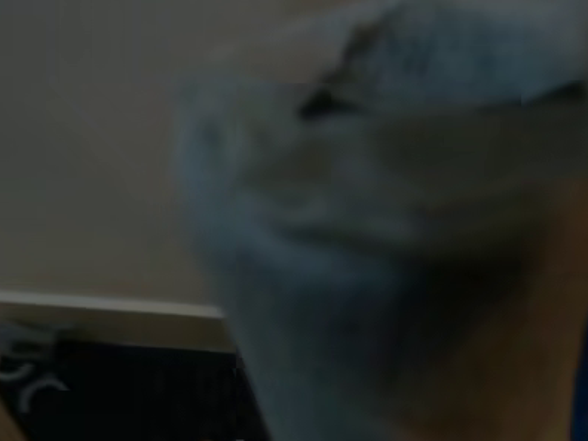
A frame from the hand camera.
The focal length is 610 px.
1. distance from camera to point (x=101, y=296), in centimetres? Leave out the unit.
93.1
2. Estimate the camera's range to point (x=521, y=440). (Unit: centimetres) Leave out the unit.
9.9
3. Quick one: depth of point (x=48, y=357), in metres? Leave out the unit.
0.953
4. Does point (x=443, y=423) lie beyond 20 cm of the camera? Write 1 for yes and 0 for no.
0
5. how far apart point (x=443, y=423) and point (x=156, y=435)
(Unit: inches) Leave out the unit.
34.0
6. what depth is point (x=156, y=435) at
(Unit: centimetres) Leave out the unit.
88.5
